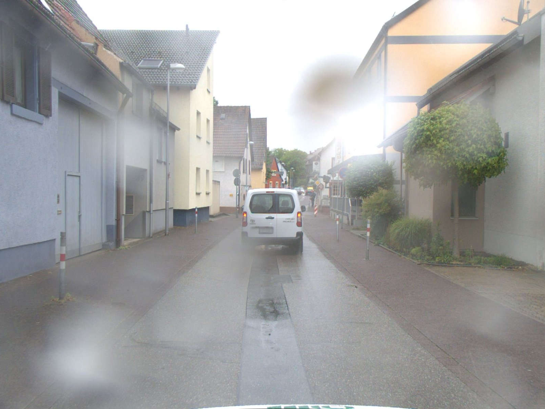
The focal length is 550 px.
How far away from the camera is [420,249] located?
49.4ft

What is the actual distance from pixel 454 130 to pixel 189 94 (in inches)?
628

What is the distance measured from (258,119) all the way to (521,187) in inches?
2310

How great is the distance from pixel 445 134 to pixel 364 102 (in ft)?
71.9

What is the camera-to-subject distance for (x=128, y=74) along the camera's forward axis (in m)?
16.8

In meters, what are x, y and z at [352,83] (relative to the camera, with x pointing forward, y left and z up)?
(40.70, -5.93, 8.54)

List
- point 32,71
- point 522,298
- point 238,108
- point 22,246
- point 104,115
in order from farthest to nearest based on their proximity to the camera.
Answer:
point 238,108 → point 104,115 → point 32,71 → point 22,246 → point 522,298

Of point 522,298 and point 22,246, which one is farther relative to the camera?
point 22,246

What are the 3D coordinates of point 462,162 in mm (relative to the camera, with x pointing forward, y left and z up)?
(13147, -4569, 960)

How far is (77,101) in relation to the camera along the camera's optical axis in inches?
494

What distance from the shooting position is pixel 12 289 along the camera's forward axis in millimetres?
8615

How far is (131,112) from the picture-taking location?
1720cm

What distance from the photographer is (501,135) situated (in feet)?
49.1

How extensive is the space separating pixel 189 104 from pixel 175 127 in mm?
2631

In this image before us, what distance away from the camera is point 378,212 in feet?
62.2

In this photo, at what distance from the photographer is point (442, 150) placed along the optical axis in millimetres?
13280

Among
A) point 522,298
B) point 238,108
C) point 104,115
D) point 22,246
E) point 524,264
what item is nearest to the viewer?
point 522,298

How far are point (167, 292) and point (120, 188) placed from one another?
7.65 m

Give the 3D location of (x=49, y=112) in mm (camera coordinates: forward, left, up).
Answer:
(10699, 4301, 1686)

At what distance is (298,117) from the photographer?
47.6 metres

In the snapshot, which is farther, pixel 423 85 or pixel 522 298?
pixel 423 85

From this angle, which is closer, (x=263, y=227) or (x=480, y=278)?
(x=480, y=278)

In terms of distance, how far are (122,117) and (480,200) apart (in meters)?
10.8
